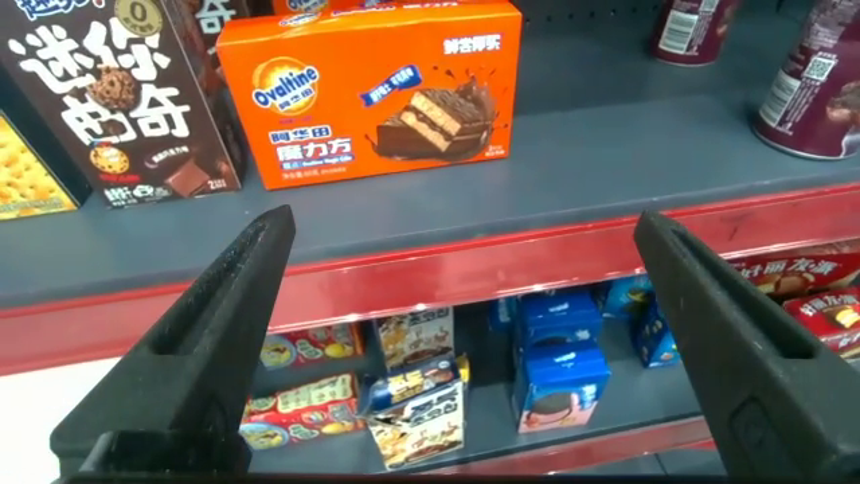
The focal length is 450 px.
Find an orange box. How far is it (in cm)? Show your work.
Location: (370, 88)
Edges: (236, 102), (518, 63)
Size in pixels = √((518 - 236)² + (102 - 63)²) = 285 px
Real size ≈ 17.3 cm
Distance from the camera = focal length · real size / size in pixels = 450 · 17.3 / 285 = 27.3 cm
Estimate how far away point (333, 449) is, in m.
0.581
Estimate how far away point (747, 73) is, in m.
0.430
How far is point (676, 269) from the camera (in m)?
0.106
